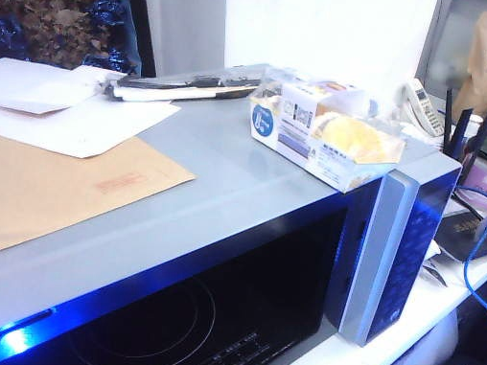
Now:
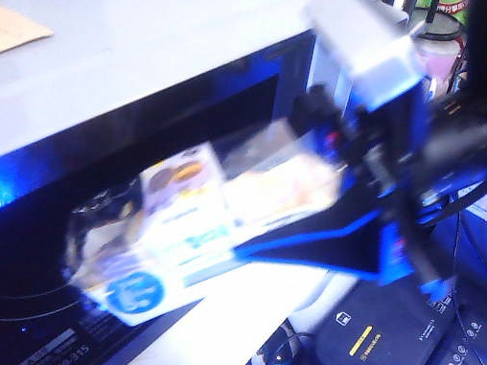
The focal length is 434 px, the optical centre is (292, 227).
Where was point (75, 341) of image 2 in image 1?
out of view
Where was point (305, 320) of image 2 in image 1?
out of view
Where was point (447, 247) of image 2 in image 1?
out of view
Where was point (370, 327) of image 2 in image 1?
out of view
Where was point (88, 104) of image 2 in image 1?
[214, 232]
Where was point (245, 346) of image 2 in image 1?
out of view
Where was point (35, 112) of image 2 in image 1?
[182, 236]
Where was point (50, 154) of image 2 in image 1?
[186, 265]
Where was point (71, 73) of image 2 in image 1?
[205, 208]
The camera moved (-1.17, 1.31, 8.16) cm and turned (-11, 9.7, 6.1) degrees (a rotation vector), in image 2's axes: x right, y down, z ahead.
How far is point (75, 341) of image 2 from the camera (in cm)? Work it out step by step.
Match in image 1: out of view, so can't triangulate
Depth ≈ 34.3 cm
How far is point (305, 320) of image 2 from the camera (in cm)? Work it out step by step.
Match in image 1: out of view, so can't triangulate
Depth ≈ 74.4 cm
